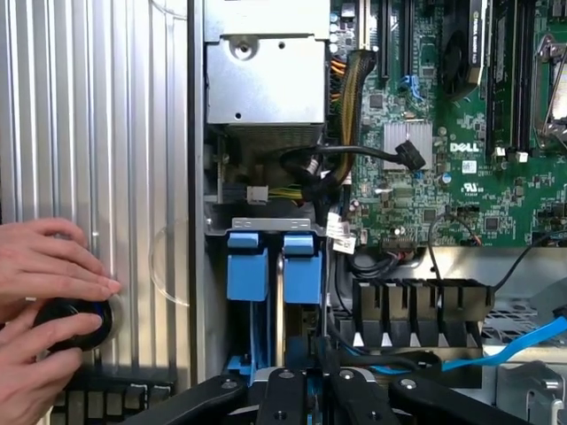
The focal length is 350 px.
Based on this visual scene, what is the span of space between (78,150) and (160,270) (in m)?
0.154

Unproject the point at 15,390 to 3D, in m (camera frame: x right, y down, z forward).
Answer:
(-0.210, 0.137, 0.271)

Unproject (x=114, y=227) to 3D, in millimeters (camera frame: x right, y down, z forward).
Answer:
(-178, 11, 367)

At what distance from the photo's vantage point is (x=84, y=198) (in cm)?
36.7

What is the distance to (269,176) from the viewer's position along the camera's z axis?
0.336 metres

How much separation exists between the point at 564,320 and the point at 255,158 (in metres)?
0.245

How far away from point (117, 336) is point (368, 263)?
275 millimetres

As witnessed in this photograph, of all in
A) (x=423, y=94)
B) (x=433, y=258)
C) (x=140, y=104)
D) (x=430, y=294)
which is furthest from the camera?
(x=140, y=104)

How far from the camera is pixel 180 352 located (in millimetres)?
368

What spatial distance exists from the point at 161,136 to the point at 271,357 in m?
0.252

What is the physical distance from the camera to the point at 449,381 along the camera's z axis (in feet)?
0.824

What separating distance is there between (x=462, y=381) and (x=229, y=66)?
0.263 metres

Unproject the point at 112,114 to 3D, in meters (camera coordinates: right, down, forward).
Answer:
(-0.179, -0.107, 0.362)

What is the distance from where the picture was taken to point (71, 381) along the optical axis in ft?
1.146

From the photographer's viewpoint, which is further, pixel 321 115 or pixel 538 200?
pixel 538 200

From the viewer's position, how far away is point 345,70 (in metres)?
0.246

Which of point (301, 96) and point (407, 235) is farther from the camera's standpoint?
point (407, 235)

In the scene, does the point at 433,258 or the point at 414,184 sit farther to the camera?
the point at 414,184

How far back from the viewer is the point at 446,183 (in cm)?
32.4

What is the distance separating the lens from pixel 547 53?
0.316 meters

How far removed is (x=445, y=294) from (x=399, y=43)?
22.7 cm

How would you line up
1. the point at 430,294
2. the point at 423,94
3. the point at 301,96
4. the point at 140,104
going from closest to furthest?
1. the point at 301,96
2. the point at 430,294
3. the point at 423,94
4. the point at 140,104

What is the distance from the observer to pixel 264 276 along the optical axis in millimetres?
199
